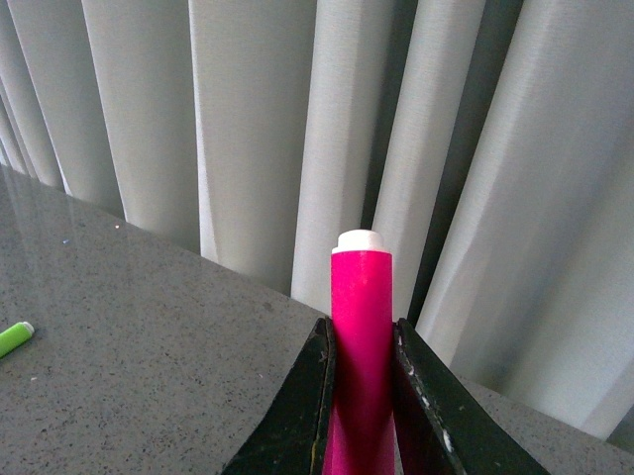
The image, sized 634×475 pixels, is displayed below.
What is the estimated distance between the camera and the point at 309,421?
2.55 inches

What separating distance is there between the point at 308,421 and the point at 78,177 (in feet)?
1.90

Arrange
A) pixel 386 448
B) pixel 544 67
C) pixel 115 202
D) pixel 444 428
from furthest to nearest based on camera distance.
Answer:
pixel 115 202, pixel 544 67, pixel 386 448, pixel 444 428

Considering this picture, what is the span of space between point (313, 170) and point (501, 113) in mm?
144

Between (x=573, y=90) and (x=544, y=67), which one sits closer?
(x=544, y=67)

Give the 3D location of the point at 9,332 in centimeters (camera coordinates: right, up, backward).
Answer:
(-25.1, -7.3, -31.9)

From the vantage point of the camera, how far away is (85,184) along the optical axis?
0.53 metres

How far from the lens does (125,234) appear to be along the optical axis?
481mm

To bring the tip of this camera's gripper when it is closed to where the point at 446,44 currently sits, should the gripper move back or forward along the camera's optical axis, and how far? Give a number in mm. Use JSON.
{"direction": "forward", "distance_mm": 132}

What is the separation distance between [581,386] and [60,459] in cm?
37.8

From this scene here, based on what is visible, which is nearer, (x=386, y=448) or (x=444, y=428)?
(x=444, y=428)

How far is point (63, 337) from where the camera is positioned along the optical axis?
33.8 cm

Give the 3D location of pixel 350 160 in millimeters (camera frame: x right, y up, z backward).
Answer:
(25, 63, -302)

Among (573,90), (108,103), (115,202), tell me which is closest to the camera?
(573,90)

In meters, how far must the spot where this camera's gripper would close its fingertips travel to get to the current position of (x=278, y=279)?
0.35

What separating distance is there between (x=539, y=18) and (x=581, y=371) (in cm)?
25.6

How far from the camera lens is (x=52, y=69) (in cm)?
45.1

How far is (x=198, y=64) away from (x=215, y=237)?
177 millimetres

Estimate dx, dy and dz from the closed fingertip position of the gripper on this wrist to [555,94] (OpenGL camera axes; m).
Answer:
(0.132, 0.109, -0.129)

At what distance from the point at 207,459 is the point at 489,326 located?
262 millimetres

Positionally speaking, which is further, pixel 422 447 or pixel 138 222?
pixel 138 222

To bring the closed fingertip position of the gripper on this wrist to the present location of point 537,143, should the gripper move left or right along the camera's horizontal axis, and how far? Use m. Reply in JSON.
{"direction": "right", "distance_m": 0.132}

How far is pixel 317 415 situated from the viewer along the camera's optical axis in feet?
0.22

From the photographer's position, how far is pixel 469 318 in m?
0.33

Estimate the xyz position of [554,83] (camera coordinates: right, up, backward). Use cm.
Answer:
(13.5, 9.1, -22.3)

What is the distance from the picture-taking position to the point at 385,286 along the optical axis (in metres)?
0.09

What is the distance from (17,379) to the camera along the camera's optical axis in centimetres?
30.1
